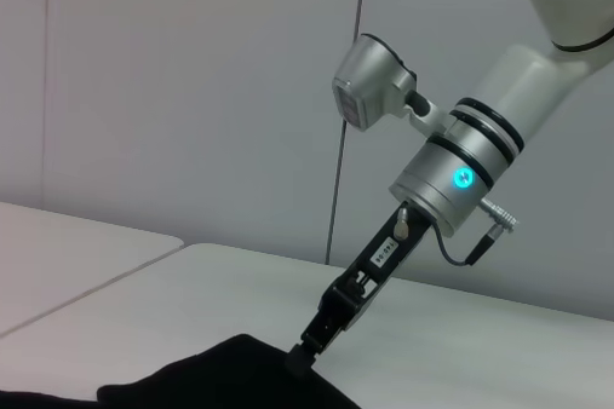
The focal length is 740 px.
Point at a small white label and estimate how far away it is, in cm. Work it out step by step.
Position in the image: (390, 246)
Opposite edges: (374, 264), (394, 240)
Size in the image = √((394 - 374)² + (264 - 240)²) = 31 px
Physical size ≈ 2.1 cm
Depth = focal length · physical size / size in the image = 740 · 2.1 / 31 = 50.1 cm
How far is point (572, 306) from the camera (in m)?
0.807
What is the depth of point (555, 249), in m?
0.803
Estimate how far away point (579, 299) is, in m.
0.806
